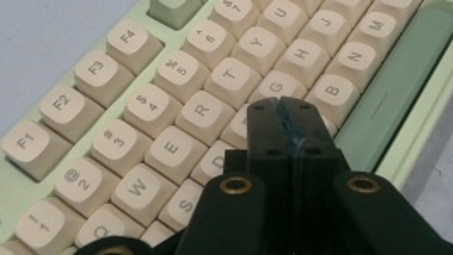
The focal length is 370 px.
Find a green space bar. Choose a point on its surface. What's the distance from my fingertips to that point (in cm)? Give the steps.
Where the fingertips would meet: at (275, 137), depth ≈ 10.8 cm
Green space bar: at (375, 119), depth ≈ 13.6 cm
Forward = object depth − fingertip depth = 13.6 − 10.8 = 2.8 cm
Right of the fingertips ≈ 3.8 cm
Down from the fingertips ≈ -0.8 cm
Total distance = √(forward² + right² + down²) = √(2.8² + 3.8² + (-0.8)²) = 4.8 cm
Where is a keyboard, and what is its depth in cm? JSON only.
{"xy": [344, 29], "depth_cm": 15.6}
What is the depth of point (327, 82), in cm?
14.3
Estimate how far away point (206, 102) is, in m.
0.143
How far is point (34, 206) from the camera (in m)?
0.126
